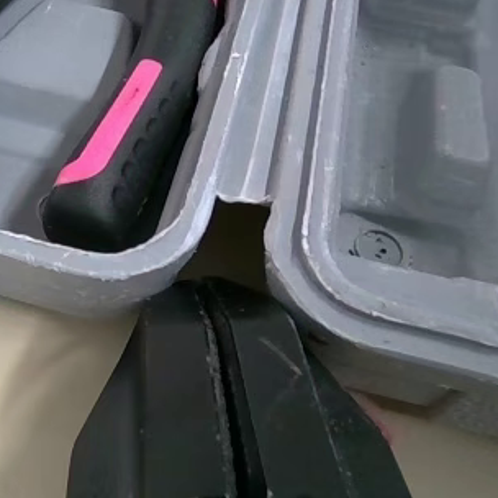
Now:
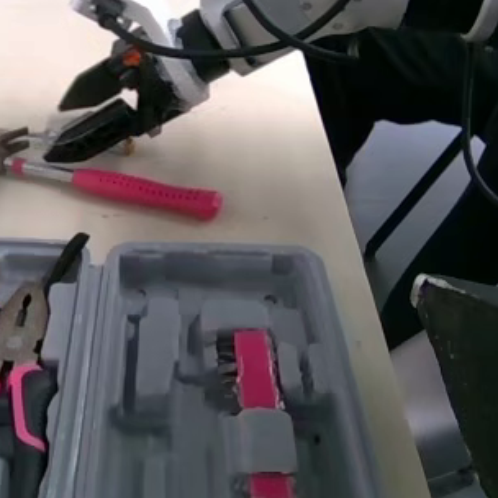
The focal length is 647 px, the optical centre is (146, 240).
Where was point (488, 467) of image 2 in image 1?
on the gripper
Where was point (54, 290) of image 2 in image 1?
out of view
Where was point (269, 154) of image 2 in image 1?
out of view
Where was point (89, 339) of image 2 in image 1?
out of view
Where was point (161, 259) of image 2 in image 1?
out of view
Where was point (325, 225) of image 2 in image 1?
out of view
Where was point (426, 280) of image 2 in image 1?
on the gripper
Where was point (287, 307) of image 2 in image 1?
out of view
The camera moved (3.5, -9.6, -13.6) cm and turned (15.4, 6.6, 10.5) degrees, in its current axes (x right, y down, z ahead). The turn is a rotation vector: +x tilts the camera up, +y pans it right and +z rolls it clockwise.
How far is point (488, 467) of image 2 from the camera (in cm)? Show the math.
In image 1: it moves with the camera, so can't triangulate
Depth ≈ 8.2 cm
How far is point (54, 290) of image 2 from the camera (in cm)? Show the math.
In image 1: out of view, so can't triangulate
Depth ≈ 32.3 cm
